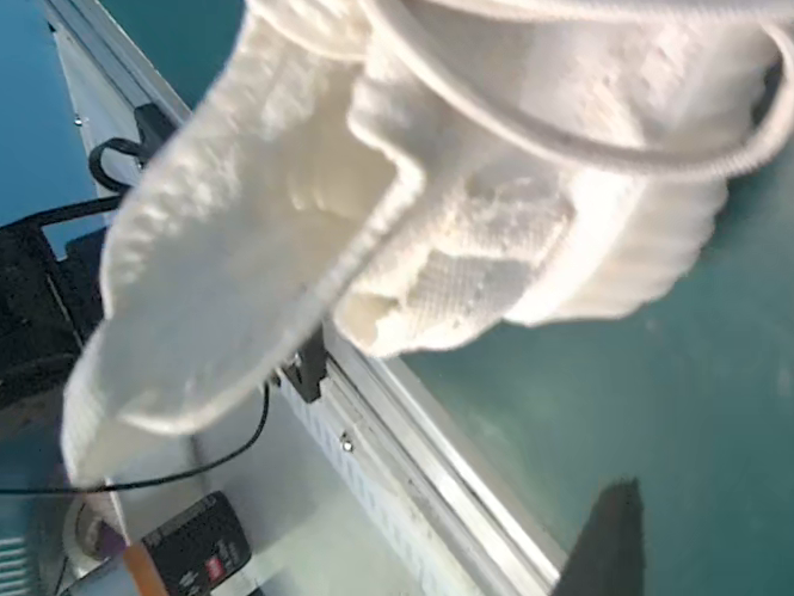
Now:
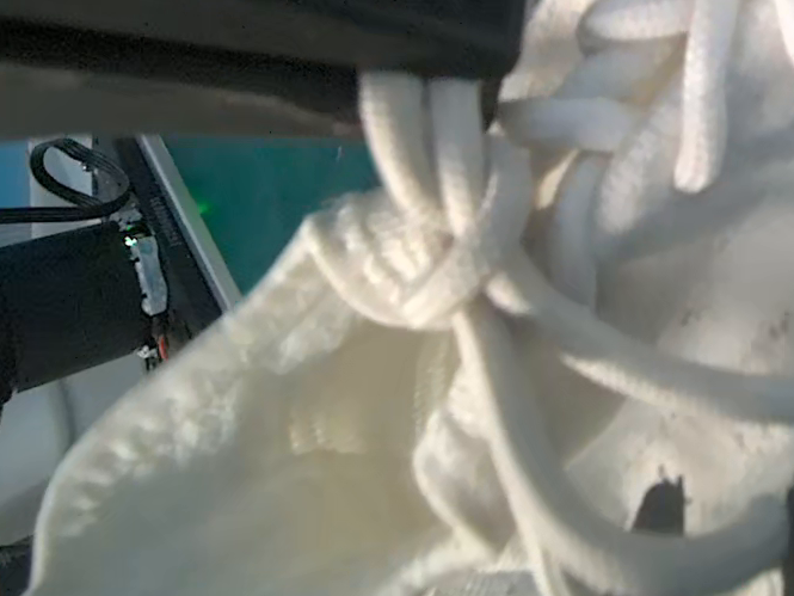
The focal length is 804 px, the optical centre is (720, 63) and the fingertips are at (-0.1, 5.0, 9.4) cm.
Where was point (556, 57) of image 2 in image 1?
out of view
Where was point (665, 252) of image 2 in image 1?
out of view
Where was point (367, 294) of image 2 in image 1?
[300, 26]
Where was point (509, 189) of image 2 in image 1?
out of view
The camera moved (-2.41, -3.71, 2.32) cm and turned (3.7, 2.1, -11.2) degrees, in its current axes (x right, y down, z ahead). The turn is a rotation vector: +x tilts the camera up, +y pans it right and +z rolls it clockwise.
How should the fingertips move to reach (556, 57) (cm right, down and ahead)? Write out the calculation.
Match in image 1: out of view, so can't triangulate
Depth by eye ≈ 9.5 cm
Right of the camera = (x − centre x) × depth / focal length = (556 − 720) × 9.5 / 804 = -1.9 cm
Down from the camera = (y − centre y) × depth / focal length = (57 − 63) × 9.5 / 804 = -0.1 cm
Offset = (right, down, depth) − fingertips = (-1.9, -0.1, 9.5) − (-0.1, 5.0, 9.4) = (-1.8, -5.1, 0.1) cm
Would the fingertips close on that exact spot? no
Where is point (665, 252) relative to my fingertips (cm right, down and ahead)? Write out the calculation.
Match in image 1: out of view, so can't triangulate
Depth by eye ≈ 9.7 cm
Right of the camera ≈ -0.7 cm
Down from the camera ≈ 2.1 cm
Offset = (right, down, depth) − fingertips = (-0.7, 2.1, 9.7) − (-0.1, 5.0, 9.4) = (-0.6, -2.9, 0.3) cm
Would the fingertips close on that exact spot? no
